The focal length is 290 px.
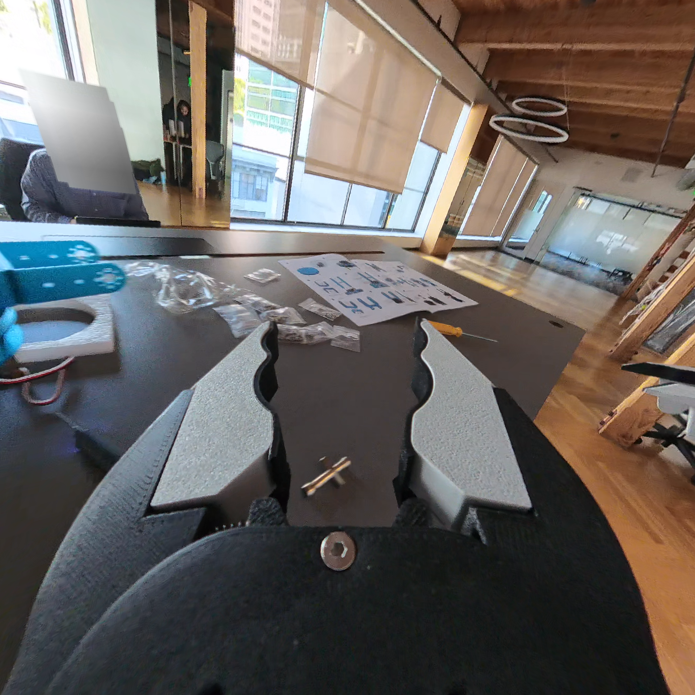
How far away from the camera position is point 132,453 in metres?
0.072

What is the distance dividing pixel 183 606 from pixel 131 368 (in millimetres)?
301

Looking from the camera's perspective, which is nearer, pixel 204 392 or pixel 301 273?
pixel 204 392

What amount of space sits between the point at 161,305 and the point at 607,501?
246.8cm

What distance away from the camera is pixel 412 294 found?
660 mm

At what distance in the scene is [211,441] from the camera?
74mm

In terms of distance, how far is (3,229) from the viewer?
1.470 ft

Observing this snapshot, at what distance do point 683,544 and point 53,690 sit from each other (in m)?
2.705

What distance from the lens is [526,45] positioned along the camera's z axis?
3816 millimetres

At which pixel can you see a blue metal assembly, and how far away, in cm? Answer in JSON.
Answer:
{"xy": [56, 270], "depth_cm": 20.5}

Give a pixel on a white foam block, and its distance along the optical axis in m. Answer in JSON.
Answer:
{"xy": [67, 331], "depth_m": 0.302}

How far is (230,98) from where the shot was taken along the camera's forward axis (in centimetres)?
251.1

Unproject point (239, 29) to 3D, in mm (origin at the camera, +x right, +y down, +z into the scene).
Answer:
(-1000, -2934, 2691)

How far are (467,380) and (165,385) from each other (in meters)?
0.278

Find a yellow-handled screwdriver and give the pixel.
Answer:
(445, 328)

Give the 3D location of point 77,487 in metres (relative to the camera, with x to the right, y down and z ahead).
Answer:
(-0.174, 0.090, 0.188)

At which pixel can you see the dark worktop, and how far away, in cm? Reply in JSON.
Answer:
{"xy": [338, 383], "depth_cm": 33.8}

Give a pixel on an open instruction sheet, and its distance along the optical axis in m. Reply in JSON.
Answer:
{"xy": [376, 287], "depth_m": 0.609}

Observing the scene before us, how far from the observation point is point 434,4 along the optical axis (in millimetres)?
3768

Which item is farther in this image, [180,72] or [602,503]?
[180,72]

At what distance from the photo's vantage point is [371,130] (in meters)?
4.269

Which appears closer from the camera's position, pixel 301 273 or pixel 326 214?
pixel 301 273
